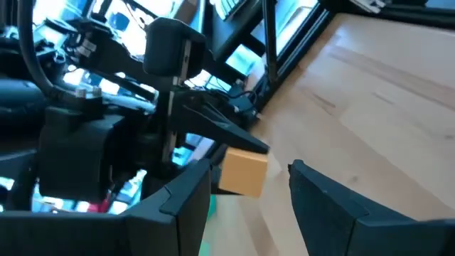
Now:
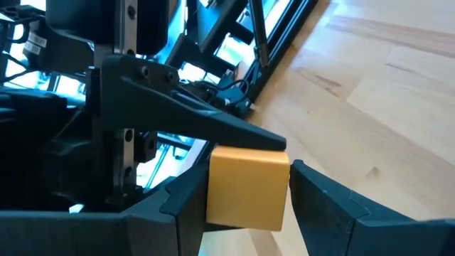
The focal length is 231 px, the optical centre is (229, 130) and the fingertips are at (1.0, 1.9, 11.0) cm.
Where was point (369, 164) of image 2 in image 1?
[349, 173]
